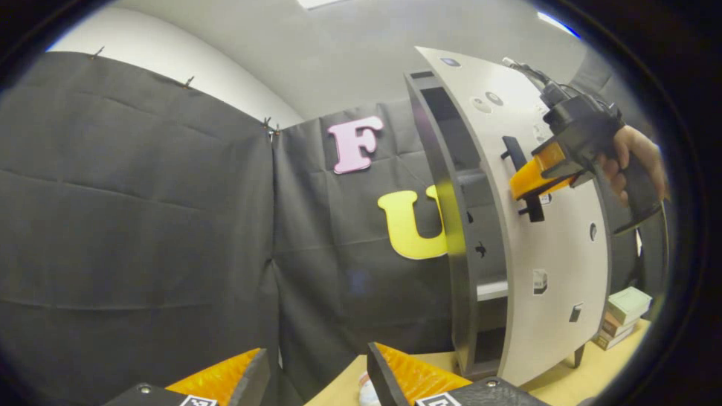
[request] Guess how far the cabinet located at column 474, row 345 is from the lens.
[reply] Approx. 0.375 m
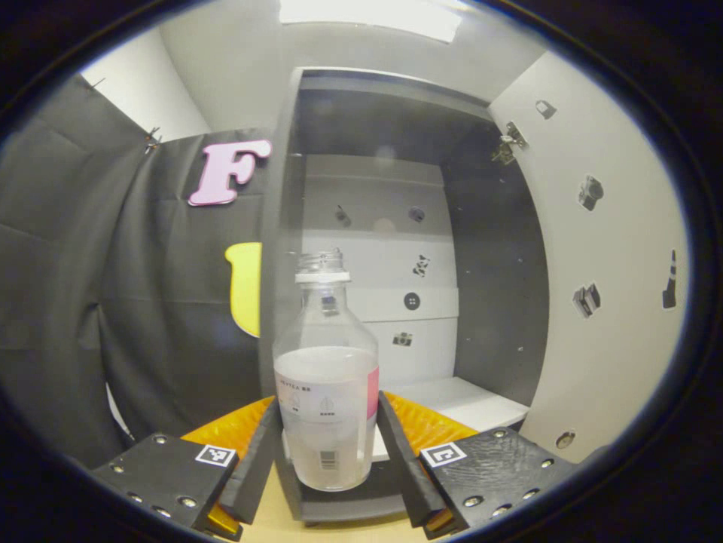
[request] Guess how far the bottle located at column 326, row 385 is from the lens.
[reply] Approx. 0.098 m
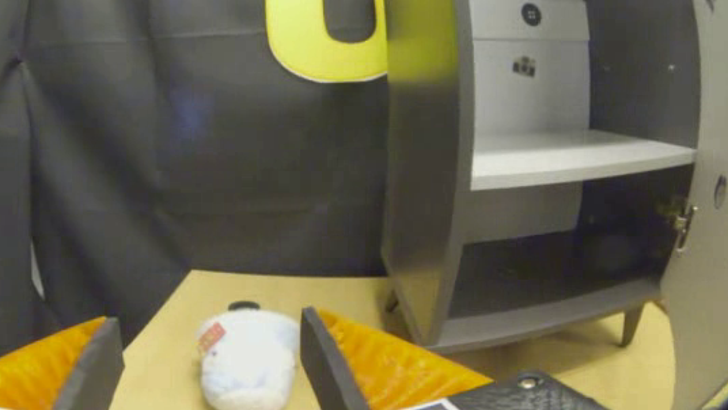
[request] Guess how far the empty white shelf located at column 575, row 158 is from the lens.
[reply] Approx. 0.491 m
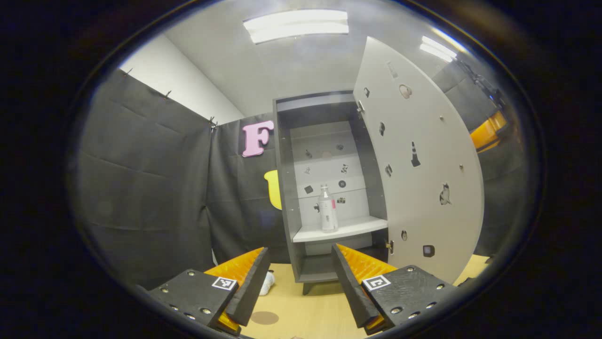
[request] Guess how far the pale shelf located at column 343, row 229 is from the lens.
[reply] Approx. 0.544 m
